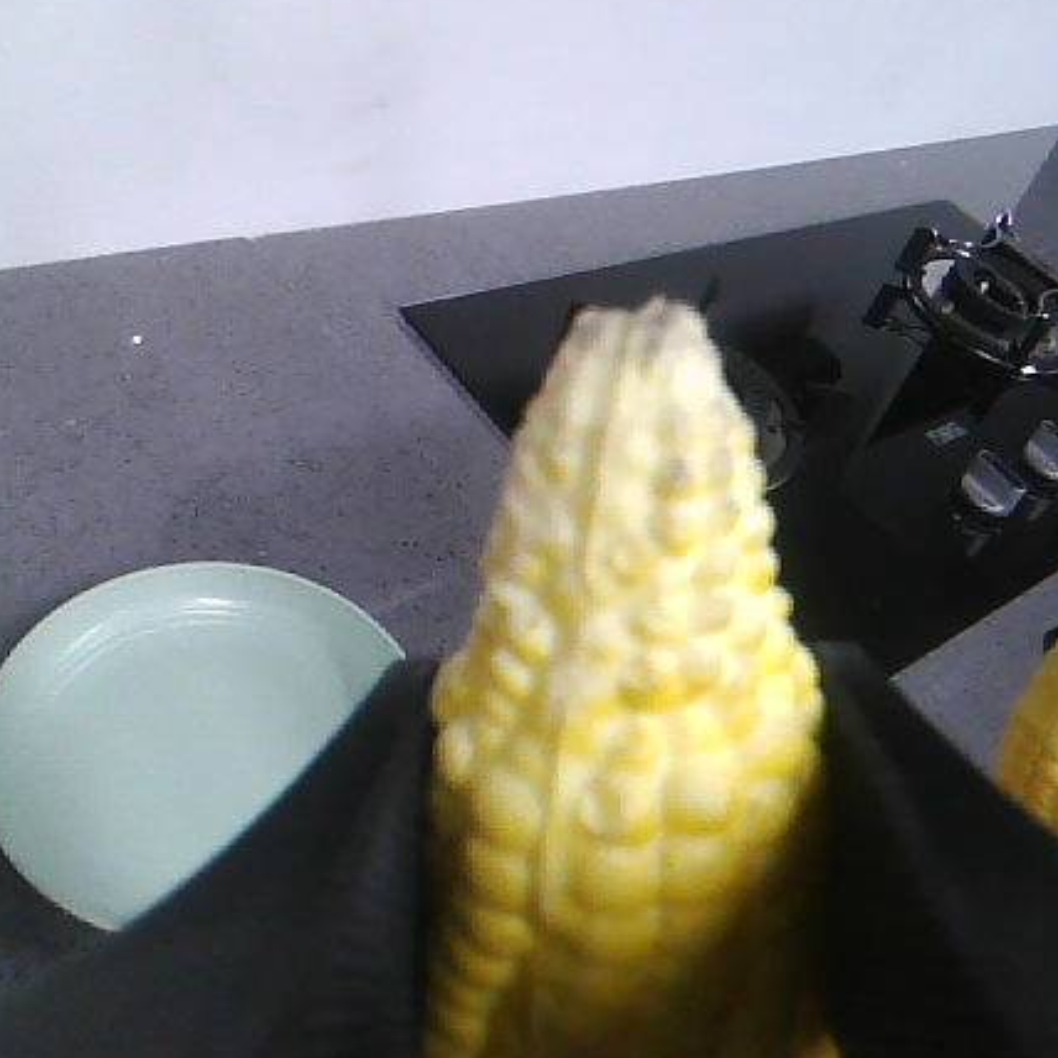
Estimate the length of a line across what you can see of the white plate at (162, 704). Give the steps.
Real span ≈ 17.3 cm
Edge pixels: (10, 857), (290, 577)
Span in the image = sqrt((290 - 10)^2 + (857 - 577)^2) = 396 px
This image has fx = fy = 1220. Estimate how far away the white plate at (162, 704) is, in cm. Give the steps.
Distance from the camera = focal length * real span / span in the image = 1220 * 17.3 / 396 = 53.3 cm
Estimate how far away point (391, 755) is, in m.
0.092
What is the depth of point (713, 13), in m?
1.003
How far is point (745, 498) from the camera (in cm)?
9.7
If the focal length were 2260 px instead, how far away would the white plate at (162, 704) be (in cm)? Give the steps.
Distance from the camera = focal length * real span / span in the image = 2260 * 17.3 / 396 = 98.7 cm
